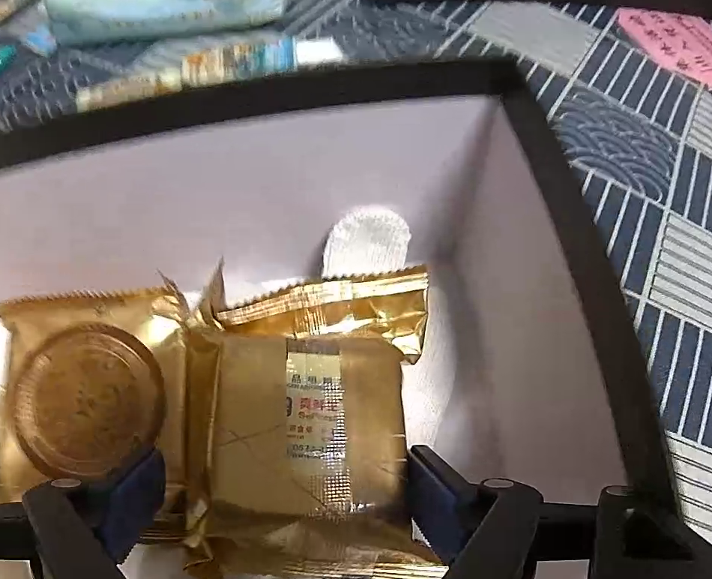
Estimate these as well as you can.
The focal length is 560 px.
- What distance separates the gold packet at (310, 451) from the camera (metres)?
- Approx. 0.146 metres
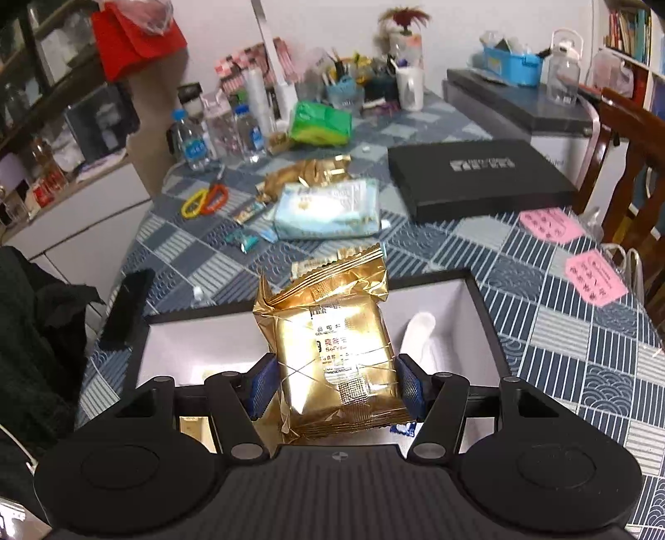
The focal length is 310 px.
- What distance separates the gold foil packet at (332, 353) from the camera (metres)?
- Approx. 0.128 metres
